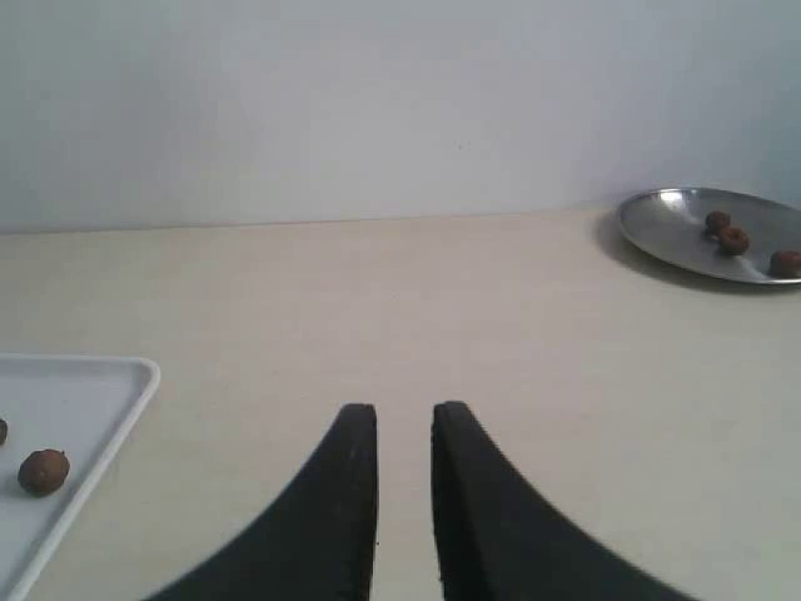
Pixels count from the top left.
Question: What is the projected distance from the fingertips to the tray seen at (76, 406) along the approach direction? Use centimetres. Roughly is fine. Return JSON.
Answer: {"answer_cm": 27}

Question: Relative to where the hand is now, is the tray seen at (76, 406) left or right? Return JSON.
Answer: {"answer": "left"}

